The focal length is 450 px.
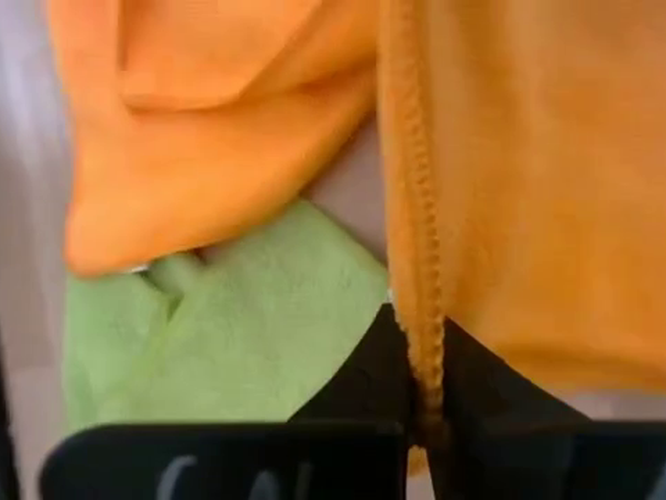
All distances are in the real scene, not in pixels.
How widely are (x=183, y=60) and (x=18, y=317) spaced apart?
0.191m

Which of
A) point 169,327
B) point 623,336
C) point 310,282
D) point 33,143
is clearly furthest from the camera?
point 33,143

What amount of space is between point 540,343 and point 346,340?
0.219ft

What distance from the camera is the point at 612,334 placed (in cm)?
14.2

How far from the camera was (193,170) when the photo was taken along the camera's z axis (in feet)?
0.680

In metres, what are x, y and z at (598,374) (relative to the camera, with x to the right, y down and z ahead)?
(0.091, 0.042, 0.146)

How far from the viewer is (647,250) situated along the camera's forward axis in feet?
0.467

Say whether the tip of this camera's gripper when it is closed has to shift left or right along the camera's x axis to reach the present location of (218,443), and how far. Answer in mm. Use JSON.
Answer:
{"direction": "left", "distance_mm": 29}

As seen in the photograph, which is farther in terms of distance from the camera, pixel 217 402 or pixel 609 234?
pixel 217 402

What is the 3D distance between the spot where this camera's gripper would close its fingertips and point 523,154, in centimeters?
8.2

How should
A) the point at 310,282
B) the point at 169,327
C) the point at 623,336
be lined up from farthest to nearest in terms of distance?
the point at 169,327, the point at 310,282, the point at 623,336

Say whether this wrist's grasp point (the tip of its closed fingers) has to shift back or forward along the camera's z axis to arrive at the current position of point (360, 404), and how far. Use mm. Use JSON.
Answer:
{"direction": "back", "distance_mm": 46}

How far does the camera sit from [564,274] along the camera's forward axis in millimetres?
148

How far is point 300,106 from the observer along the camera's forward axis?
0.184 metres

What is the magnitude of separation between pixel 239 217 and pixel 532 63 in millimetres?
127

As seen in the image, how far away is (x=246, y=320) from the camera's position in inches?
7.84

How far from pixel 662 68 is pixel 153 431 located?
17.7cm

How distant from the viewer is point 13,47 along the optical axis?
280mm

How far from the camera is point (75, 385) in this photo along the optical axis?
0.241m

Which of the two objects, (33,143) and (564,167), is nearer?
(564,167)

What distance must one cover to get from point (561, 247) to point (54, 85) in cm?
27.6

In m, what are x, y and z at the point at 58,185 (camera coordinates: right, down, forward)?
(-0.152, -0.036, 0.267)

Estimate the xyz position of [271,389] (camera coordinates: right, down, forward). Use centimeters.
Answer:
(-2.4, 5.5, 18.0)

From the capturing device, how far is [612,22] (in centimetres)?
14.4

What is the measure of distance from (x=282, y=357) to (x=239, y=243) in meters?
0.056

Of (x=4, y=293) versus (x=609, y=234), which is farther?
(x=4, y=293)

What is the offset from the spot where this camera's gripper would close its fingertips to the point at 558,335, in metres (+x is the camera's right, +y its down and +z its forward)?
(0.055, 0.010, 0.037)
